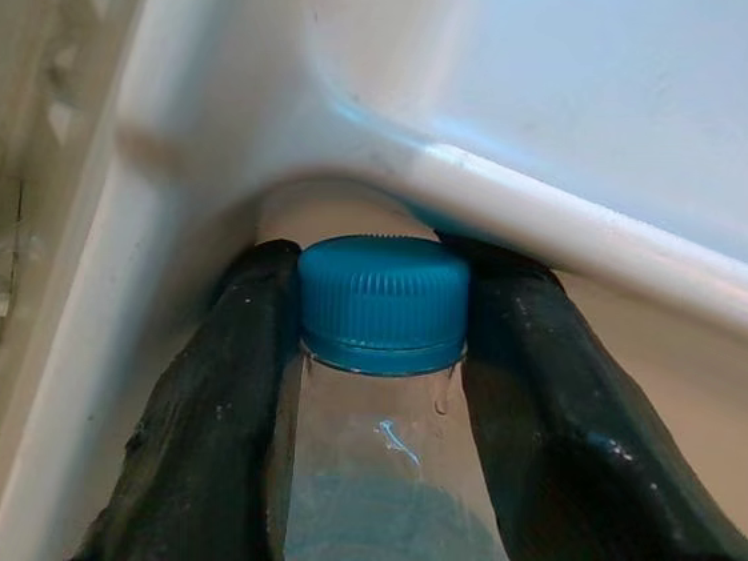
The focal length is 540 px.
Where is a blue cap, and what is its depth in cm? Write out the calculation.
Location: (383, 301)
Edge pixels: (301, 301), (466, 310)
Size in the image = √((466 − 301)² + (310 − 301)²) = 165 px
True size ≈ 2.6 cm
Depth = focal length × true size / size in the image = 540 × 2.6 / 165 = 8.5 cm
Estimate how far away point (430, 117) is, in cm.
9.0
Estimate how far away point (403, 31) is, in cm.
8.2
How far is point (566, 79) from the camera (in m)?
0.09
